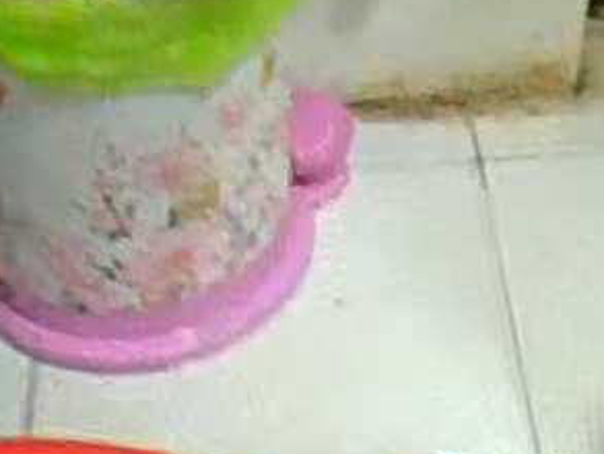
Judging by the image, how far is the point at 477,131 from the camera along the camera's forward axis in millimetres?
999

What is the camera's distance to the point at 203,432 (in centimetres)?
90.7

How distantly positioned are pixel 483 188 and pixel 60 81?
39.1cm

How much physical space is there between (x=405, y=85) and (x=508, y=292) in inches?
6.54

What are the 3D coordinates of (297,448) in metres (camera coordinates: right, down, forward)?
(-0.003, 0.149, 0.939)

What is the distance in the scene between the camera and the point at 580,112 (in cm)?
101.9

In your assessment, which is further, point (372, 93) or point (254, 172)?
point (372, 93)

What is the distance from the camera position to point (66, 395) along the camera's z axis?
0.877m

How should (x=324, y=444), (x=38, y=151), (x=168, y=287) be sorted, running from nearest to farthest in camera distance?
(x=38, y=151)
(x=168, y=287)
(x=324, y=444)

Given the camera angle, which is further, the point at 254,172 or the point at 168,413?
the point at 168,413

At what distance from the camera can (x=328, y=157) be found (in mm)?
941

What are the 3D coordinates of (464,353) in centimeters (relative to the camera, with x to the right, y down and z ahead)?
(11.2, 8.7, 97.0)

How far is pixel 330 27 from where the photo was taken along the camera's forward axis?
0.982 metres

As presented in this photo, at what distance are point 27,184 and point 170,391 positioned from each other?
189 mm

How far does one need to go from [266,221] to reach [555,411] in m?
0.263

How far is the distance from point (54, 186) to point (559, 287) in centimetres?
39.9

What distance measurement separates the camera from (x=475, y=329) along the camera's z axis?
3.196 ft

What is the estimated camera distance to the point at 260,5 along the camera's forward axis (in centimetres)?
69.7

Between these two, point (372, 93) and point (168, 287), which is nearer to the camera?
point (168, 287)

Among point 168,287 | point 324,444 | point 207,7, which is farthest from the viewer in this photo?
point 324,444

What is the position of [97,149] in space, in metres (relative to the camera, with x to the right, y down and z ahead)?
(-0.110, -0.042, 0.741)

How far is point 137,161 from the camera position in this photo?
752mm

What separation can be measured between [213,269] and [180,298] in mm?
28
